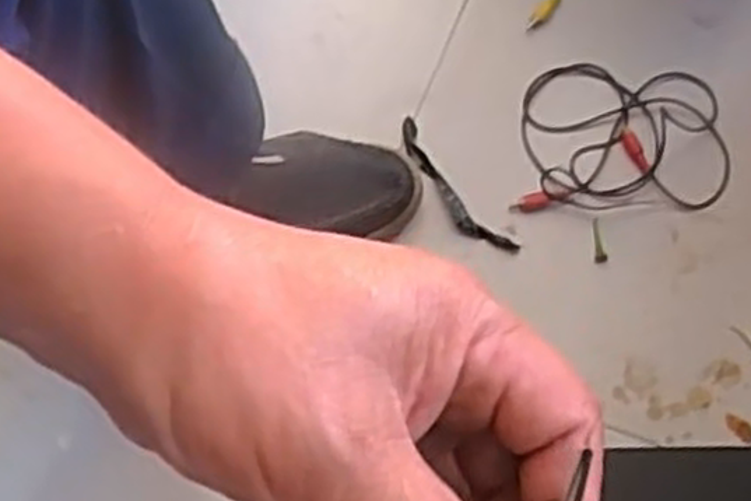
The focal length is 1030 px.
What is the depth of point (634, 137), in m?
0.809
